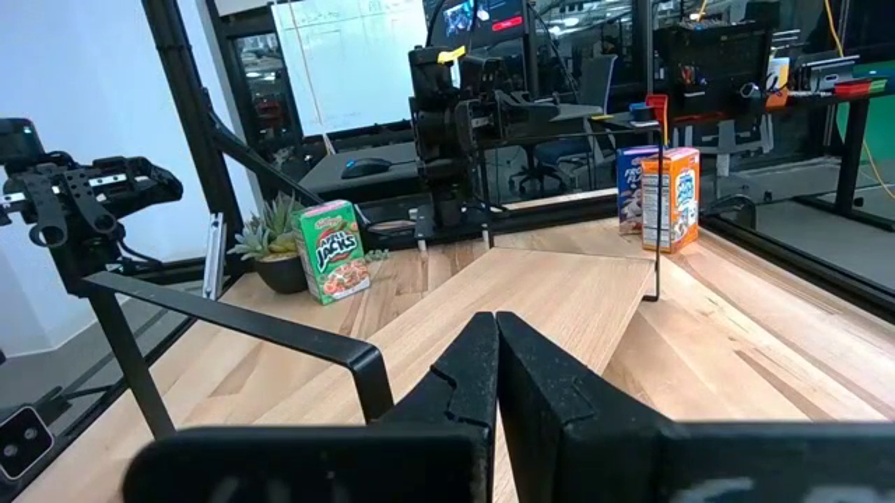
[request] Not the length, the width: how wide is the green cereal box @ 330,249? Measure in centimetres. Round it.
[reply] Roughly 8 centimetres.
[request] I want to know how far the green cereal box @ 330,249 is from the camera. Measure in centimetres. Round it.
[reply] 59 centimetres or so.
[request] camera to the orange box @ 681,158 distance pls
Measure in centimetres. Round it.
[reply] That's 56 centimetres.
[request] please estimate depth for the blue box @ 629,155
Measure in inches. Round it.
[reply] The camera is 25 inches from the blue box @ 629,155.
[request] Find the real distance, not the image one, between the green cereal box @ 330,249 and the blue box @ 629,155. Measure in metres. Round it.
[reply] Somewhere around 0.43 metres.
